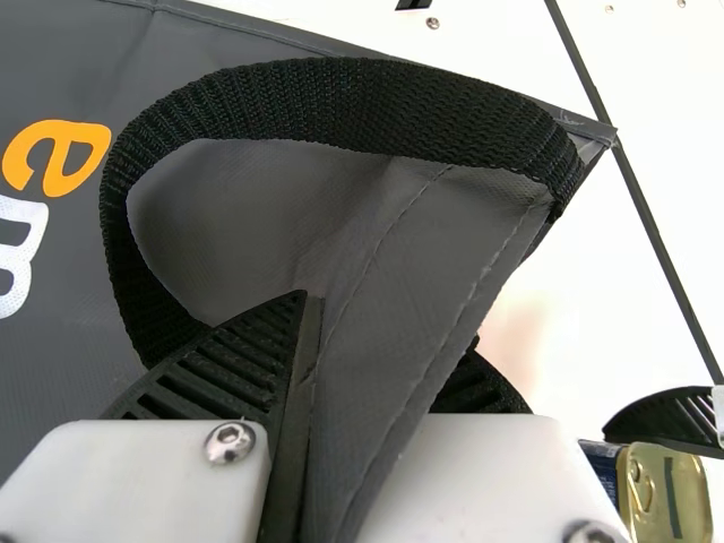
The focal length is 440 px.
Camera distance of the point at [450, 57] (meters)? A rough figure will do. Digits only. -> 0.44
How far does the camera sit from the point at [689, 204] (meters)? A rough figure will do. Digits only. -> 0.49
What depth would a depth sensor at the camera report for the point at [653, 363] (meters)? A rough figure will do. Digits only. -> 0.43
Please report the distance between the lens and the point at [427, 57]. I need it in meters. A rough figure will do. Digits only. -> 0.43
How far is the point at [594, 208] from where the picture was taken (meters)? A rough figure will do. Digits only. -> 0.45
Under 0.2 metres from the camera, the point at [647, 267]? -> no
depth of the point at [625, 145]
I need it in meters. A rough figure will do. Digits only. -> 0.49
